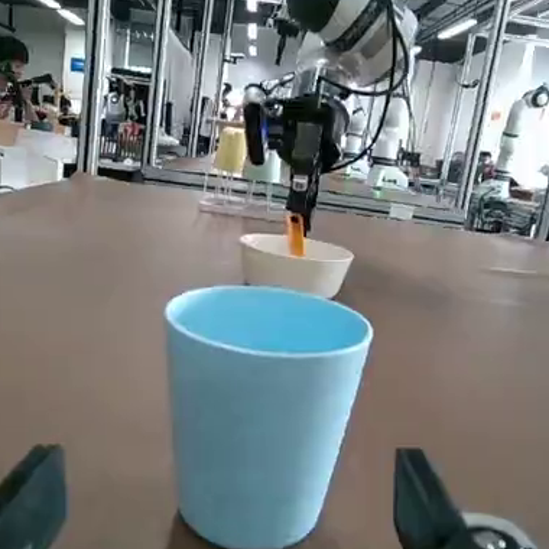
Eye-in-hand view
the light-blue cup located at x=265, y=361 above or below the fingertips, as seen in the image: above
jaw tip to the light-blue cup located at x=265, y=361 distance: 3.3 centimeters
